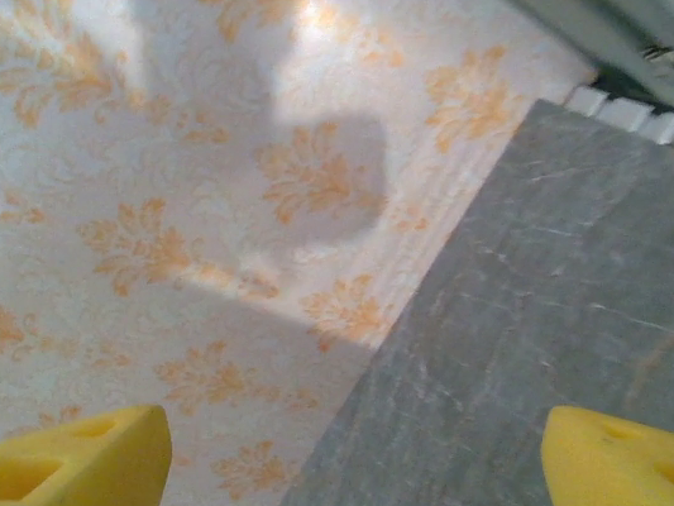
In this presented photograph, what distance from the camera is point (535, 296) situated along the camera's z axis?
22.4 cm

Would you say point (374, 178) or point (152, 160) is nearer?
point (152, 160)

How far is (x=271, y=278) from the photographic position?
0.929ft

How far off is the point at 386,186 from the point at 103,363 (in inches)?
7.42

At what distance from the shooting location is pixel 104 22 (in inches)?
8.08

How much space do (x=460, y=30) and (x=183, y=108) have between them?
0.139 metres

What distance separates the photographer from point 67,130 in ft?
0.729

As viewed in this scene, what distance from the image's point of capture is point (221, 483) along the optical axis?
1.159 ft

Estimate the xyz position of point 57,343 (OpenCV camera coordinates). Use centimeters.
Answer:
(-15.1, 4.9, 27.2)

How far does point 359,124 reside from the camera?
0.824 feet

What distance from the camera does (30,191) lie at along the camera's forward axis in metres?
0.231

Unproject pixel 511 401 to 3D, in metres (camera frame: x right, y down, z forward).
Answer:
(0.078, 0.066, 0.217)

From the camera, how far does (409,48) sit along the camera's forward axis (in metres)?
0.238

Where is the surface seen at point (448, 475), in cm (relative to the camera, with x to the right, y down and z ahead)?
(5.4, 10.6, 23.7)

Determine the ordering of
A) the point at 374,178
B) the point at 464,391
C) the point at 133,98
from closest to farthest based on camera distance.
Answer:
the point at 133,98 → the point at 464,391 → the point at 374,178

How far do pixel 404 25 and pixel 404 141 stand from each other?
0.057 metres

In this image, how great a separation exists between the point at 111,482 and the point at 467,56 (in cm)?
23.9

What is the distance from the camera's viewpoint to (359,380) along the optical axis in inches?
13.09

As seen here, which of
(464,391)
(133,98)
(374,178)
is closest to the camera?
(133,98)

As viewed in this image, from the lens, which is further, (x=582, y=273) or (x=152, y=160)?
(x=152, y=160)

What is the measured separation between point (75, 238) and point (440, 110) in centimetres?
19.6

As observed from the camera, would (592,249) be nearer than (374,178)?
Yes

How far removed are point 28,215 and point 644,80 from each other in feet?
1.005
